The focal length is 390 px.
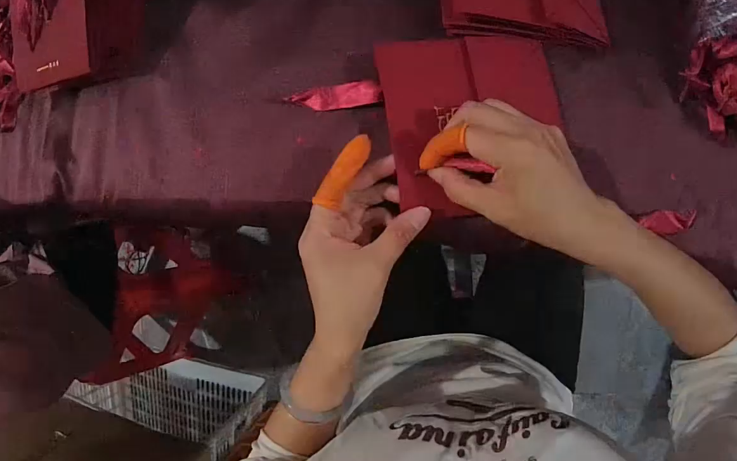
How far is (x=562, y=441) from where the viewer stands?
22.5 centimetres

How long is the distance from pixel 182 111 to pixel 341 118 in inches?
5.95

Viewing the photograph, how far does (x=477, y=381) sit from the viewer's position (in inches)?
14.91

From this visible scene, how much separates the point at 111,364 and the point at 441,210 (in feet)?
2.625

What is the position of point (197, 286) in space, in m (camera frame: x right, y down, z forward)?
(-0.532, 0.165, 1.121)

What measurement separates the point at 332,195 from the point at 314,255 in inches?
1.69

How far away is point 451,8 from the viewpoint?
27.0 cm

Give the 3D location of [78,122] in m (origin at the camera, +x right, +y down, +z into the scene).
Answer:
(-0.321, -0.139, 0.339)

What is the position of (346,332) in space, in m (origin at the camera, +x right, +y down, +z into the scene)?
(-0.016, 0.072, 0.270)

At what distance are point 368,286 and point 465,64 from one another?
0.187m

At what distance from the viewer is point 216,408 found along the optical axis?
1.103 m

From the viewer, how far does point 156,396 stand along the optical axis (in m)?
1.137

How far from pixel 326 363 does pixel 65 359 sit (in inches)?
26.13

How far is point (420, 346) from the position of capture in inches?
19.25

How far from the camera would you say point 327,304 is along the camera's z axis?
26.8 cm

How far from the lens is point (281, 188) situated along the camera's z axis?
1.027 ft

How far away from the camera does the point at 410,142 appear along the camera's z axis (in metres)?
0.277
